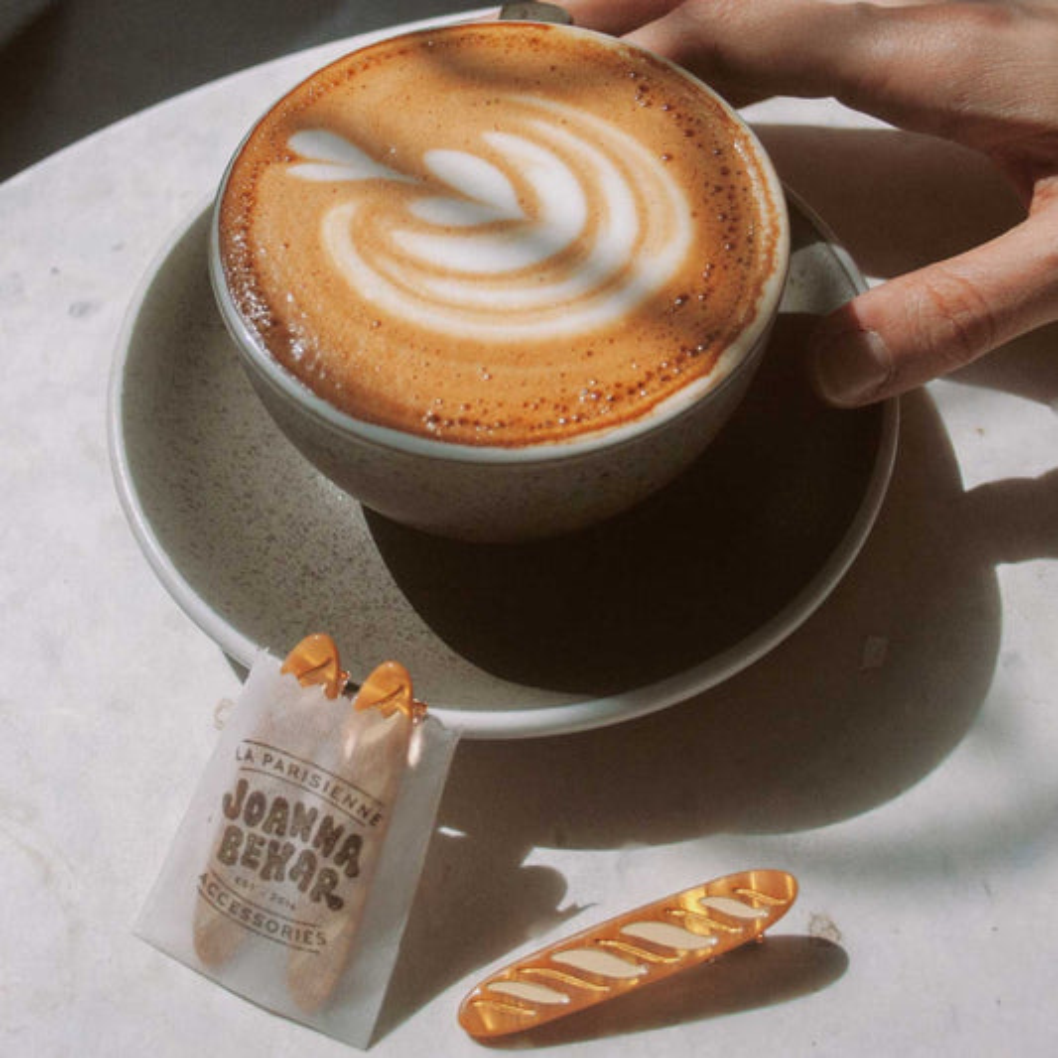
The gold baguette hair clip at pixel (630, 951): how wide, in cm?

1.2

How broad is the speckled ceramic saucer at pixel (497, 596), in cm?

14.2

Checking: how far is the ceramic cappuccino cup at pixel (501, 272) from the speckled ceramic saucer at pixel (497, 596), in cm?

6.2

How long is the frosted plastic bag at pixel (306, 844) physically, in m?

0.065

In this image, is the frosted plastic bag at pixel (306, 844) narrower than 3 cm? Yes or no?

No

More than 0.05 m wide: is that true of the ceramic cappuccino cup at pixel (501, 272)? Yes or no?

Yes

